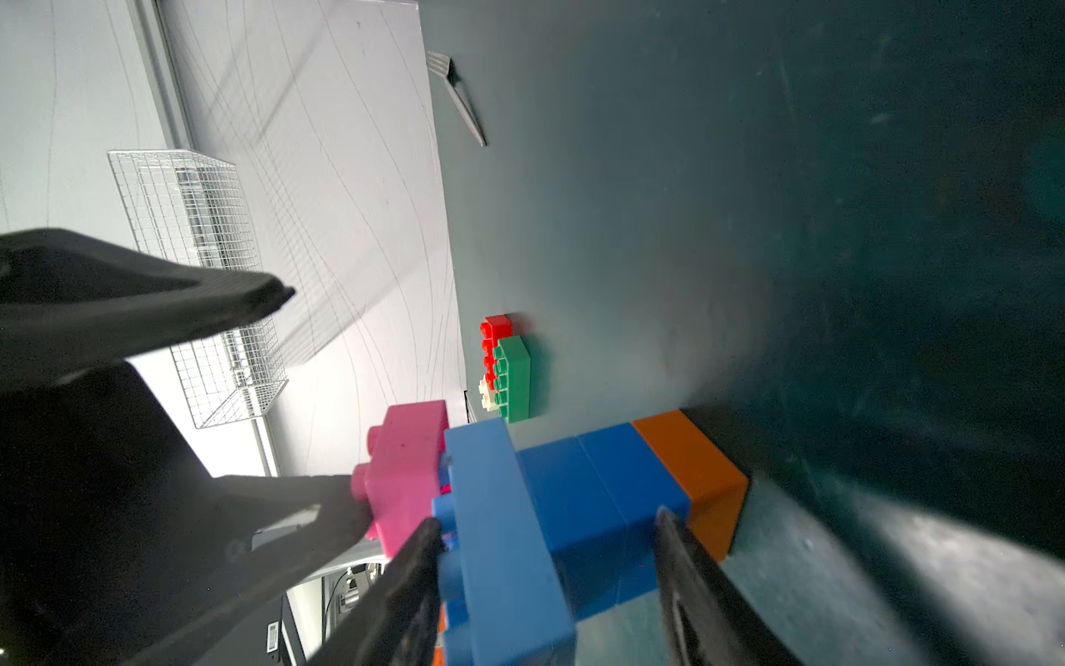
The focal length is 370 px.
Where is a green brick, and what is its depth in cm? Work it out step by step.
Location: (512, 354)
Opposite edges: (510, 337), (515, 421)
Size in pixels = sqrt((515 - 510)**2 + (421 - 337)**2) = 84 px
Actual size ~ 6.5 cm
Depth = focal length * actual size / size in pixels = 370 * 6.5 / 84 = 28.6 cm
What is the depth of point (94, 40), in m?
0.606
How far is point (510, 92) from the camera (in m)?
0.250
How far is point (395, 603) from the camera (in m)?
0.074
